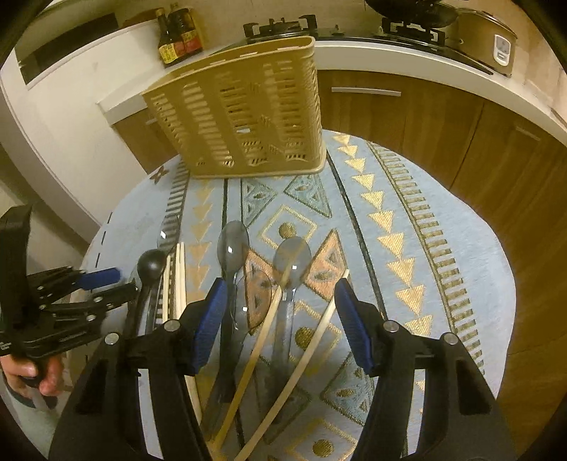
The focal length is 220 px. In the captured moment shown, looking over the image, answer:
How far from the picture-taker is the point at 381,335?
6.8 centimetres

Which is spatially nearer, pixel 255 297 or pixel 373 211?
pixel 255 297

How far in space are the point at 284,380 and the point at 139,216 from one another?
11.47 inches

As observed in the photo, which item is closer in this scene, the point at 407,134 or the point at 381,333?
the point at 381,333

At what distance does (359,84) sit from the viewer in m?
0.34

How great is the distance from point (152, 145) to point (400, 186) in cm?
66.1

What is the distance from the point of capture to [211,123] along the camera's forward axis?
0.20 metres

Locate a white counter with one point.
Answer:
[407, 60]

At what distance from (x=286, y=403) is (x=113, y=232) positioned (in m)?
0.34

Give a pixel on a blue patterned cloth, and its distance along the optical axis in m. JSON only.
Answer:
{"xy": [407, 227], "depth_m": 0.192}

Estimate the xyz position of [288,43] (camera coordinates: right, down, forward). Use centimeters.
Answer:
(0.6, -19.9, 16.8)

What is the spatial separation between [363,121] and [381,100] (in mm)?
69

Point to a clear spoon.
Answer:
(168,231)

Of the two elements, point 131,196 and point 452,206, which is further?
point 131,196

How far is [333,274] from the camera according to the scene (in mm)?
185

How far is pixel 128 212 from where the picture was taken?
293 mm

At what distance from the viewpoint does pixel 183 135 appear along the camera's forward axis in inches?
8.77

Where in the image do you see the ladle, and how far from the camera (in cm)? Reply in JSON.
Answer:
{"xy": [151, 264], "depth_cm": 20.4}

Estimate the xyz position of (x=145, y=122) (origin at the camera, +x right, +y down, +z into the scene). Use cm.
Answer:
(-38.4, -30.6, 46.6)

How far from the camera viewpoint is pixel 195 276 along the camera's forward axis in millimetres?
209

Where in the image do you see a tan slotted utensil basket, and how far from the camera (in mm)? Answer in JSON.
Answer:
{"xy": [245, 117], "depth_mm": 192}

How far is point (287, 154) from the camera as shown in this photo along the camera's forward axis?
0.23m
